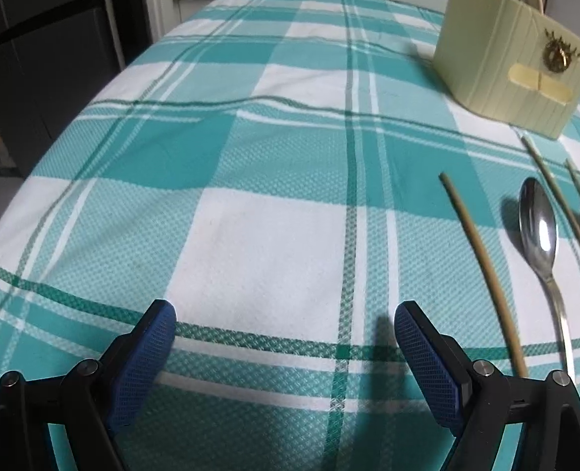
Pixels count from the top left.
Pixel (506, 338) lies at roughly 4.7 in from the camera.
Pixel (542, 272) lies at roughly 5.4 in from the camera.
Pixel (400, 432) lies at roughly 3.8 in from the camera.
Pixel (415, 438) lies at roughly 3.7 in from the camera.
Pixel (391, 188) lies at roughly 6.7 in from the camera.
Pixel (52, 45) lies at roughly 21.9 in from the camera.
